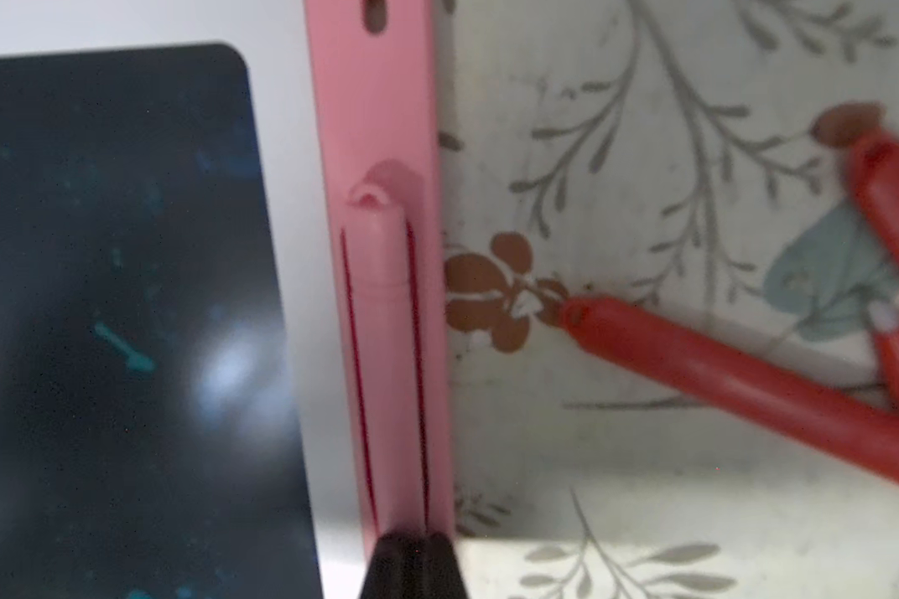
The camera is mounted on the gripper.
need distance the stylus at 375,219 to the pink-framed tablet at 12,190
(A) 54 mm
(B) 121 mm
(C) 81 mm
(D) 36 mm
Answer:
A
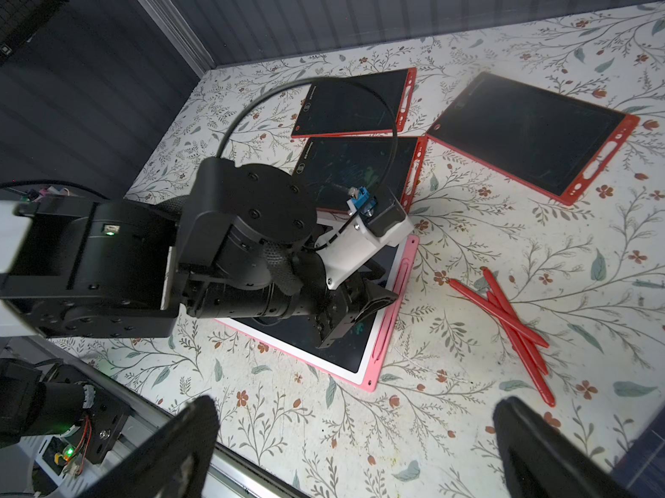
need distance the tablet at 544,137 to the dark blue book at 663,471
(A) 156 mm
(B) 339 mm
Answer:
B
